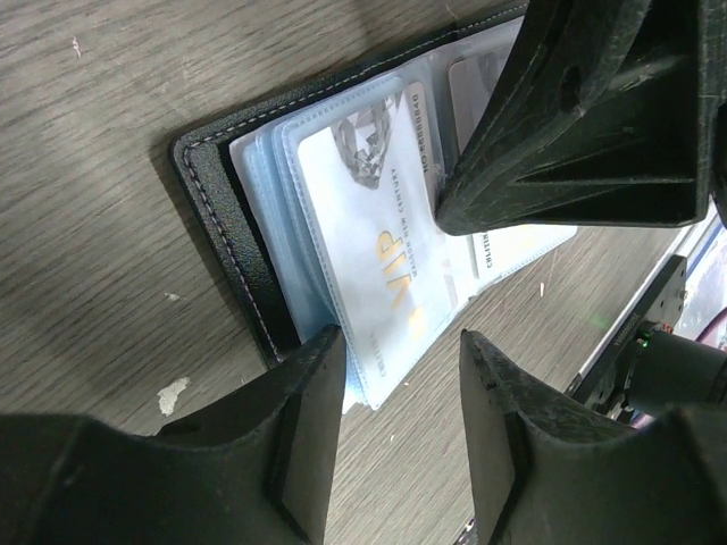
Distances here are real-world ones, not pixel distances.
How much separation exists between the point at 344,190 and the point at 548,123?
0.05 meters

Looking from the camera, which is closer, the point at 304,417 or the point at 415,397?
the point at 304,417

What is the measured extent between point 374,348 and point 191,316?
5.6cm

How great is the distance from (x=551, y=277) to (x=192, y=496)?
0.760 feet

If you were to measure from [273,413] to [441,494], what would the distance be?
0.609ft

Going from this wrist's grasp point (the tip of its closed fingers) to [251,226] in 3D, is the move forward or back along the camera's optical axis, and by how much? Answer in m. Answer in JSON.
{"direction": "back", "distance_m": 0.020}

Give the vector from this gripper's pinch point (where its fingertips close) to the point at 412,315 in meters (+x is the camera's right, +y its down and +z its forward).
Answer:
(0.006, -0.004, 0.019)

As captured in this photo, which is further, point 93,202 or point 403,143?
point 403,143

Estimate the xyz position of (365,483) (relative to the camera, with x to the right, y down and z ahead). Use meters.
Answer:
(0.001, 0.084, 0.195)

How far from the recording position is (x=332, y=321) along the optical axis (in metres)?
0.14

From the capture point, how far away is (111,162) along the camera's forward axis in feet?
0.35

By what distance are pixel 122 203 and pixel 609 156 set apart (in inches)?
4.72

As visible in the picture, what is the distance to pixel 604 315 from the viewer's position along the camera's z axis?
0.32 metres

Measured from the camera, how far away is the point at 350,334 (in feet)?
0.49

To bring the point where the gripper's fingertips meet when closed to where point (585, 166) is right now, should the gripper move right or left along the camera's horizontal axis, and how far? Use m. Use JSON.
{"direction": "right", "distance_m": 0.049}

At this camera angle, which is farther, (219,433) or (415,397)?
(415,397)

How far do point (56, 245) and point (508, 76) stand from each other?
11.3 centimetres

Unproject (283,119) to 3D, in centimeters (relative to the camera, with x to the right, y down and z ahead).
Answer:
(-1.9, -3.7, 12.1)

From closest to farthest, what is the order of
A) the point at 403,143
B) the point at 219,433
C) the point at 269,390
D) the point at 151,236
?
the point at 219,433
the point at 269,390
the point at 151,236
the point at 403,143

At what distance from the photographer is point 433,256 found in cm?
16.9

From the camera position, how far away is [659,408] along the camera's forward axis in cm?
31.7

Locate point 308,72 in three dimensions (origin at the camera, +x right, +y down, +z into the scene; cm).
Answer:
(-1.4, -5.3, 13.1)

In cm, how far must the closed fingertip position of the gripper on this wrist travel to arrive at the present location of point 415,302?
2.1

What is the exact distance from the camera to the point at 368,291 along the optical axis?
15.0 cm

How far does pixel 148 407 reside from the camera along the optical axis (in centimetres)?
12.8

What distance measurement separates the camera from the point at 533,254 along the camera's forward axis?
0.677 feet

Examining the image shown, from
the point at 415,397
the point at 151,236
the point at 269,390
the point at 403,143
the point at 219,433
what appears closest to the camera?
the point at 219,433
